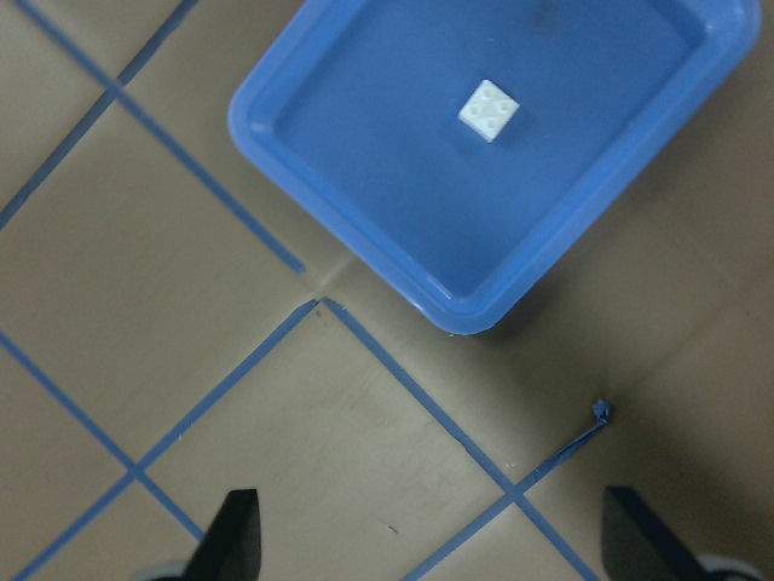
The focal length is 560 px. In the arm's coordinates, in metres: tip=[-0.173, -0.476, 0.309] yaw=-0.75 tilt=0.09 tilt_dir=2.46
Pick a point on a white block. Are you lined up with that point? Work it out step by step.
White block: pixel (487, 111)
Spot straight below the gripper: (439, 330)
Error right in the picture ≈ 0.036 m
Error up in the picture ≈ 0.164 m
Picture right, in the arm's axes = (cos(yaw), sin(yaw)) = (cos(-0.75), sin(-0.75)) = (0.732, -0.682)
Picture up, in the arm's axes = (-sin(yaw), cos(yaw)) = (0.682, 0.732)
Move = error right * picture right + error up * picture up = 0.036 * (0.732, -0.682) + 0.164 * (0.682, 0.732) = (0.138, 0.095) m
New position = tip + move = (-0.173, -0.476) + (0.138, 0.095) = (-0.035, -0.381) m
Length of the move = sqrt(0.138^2 + 0.095^2) = 0.168 m
Lined up (within 0.02 m)? 0.168 >= 0.02, so no
